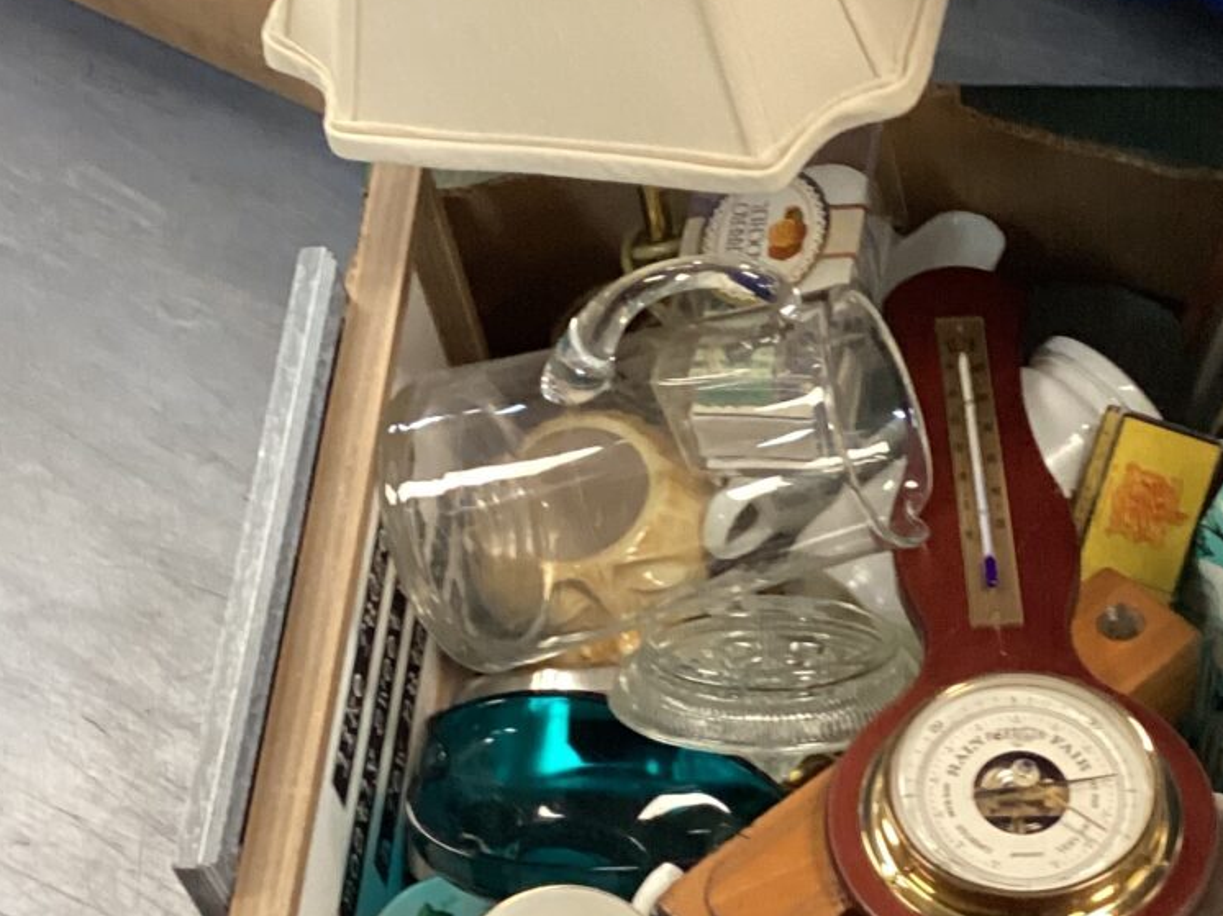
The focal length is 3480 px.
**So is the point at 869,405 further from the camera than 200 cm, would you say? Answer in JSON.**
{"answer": false}

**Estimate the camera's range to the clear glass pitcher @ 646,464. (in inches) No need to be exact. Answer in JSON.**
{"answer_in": 49}

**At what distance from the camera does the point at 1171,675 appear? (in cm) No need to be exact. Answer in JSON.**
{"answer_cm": 120}

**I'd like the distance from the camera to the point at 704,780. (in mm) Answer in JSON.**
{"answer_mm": 1220}

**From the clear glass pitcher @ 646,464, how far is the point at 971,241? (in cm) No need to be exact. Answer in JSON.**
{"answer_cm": 16}

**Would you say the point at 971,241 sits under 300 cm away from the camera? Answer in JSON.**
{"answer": true}

